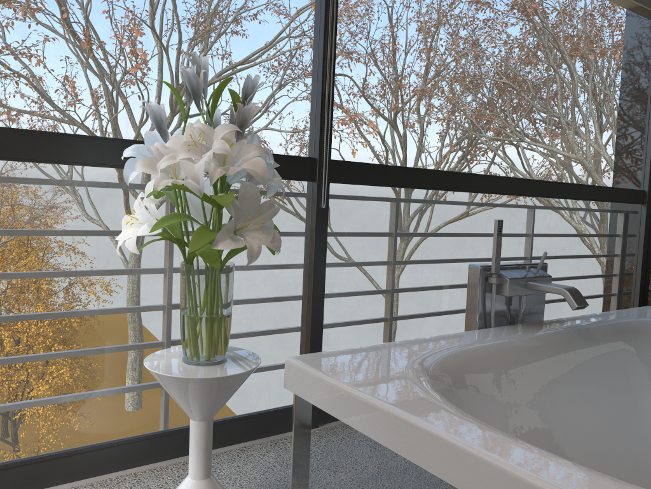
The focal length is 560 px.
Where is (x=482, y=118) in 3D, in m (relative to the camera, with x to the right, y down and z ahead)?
(3.97, -3.06, 14.29)

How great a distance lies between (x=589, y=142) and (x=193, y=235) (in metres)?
13.5

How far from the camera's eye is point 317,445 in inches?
83.6

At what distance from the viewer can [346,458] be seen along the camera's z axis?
203cm

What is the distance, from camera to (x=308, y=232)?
4884 millimetres

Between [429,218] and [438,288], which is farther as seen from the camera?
[429,218]

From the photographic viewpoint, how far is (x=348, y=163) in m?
2.29

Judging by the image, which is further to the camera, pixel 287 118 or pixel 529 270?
pixel 287 118

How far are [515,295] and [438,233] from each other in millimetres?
3262

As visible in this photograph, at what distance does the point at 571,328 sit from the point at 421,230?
181cm

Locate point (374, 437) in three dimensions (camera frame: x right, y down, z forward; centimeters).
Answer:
(10, 42, 119)

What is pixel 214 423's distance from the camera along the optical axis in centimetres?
204

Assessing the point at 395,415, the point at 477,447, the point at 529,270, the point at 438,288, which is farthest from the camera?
the point at 438,288

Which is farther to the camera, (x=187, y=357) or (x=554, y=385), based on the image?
(x=554, y=385)

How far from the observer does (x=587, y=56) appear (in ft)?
45.0

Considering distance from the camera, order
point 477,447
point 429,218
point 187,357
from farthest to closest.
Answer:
point 429,218
point 187,357
point 477,447

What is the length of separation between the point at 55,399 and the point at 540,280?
14.5 ft

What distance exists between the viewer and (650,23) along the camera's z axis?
734 cm

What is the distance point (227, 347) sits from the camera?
1.51m

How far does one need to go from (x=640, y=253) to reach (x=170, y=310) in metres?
3.66

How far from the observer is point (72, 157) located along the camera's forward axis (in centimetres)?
169

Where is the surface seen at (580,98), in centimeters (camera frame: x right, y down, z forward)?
(216, -119, 478)

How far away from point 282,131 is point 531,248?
9.61 m
